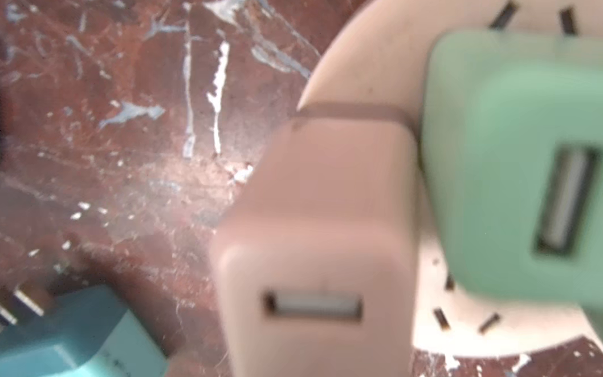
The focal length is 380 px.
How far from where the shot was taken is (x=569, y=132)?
3.2 centimetres

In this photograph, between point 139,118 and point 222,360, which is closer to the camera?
point 139,118

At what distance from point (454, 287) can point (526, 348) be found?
3.1 centimetres

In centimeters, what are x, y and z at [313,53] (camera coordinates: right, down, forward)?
(0.4, -3.5, 10.9)

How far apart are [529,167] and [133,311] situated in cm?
17.0

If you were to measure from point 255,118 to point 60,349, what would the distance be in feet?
0.322

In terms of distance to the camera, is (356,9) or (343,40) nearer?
(343,40)

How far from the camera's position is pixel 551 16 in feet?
0.213

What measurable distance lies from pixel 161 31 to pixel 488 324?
0.120 metres

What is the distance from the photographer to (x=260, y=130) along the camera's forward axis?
12.3 centimetres

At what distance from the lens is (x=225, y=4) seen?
0.109m

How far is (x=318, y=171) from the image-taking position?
0.055 metres

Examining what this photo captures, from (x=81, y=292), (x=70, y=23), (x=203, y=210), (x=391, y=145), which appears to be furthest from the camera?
(x=81, y=292)

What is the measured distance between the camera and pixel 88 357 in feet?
0.489

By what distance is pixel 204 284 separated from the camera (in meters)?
0.158

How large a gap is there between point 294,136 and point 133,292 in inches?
5.00

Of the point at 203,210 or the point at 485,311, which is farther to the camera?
the point at 203,210

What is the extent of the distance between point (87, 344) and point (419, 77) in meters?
0.140

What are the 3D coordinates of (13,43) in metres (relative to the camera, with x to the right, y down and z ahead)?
(-0.080, -0.040, 0.129)

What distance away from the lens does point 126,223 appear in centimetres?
15.2

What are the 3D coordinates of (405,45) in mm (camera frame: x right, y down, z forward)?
(21, -27, 74)

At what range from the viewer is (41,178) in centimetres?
15.0

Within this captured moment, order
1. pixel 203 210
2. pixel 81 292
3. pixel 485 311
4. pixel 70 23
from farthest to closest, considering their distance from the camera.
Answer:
pixel 81 292
pixel 203 210
pixel 70 23
pixel 485 311
